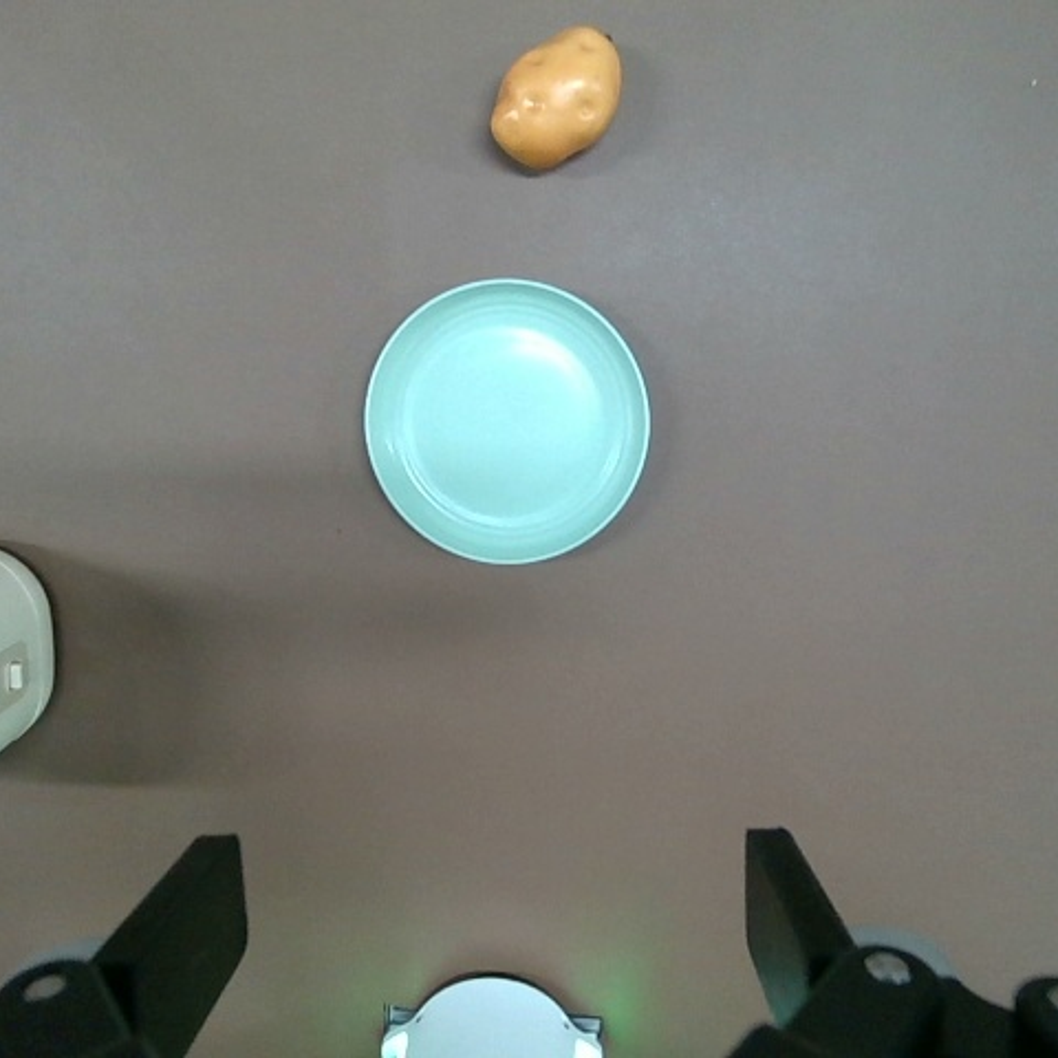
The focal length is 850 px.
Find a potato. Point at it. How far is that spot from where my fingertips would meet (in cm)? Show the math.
Where the fingertips would meet: pixel (503, 822), depth: about 15.5 cm
Potato: pixel (556, 100), depth: about 52.2 cm
Ahead = object depth - fingertip depth = 52.2 - 15.5 = 36.7 cm
Right of the fingertips: about 1.0 cm
Down from the fingertips: about -31.9 cm
Distance = sqrt(ahead^2 + right^2 + down^2) = sqrt(36.7^2 + 1.0^2 + (-31.9)^2) = 48.6 cm
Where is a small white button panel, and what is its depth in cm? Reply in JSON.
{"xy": [1, 686], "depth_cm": 57.2}
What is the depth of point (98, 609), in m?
0.649
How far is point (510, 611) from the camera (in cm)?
64.9
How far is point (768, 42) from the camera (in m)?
0.565
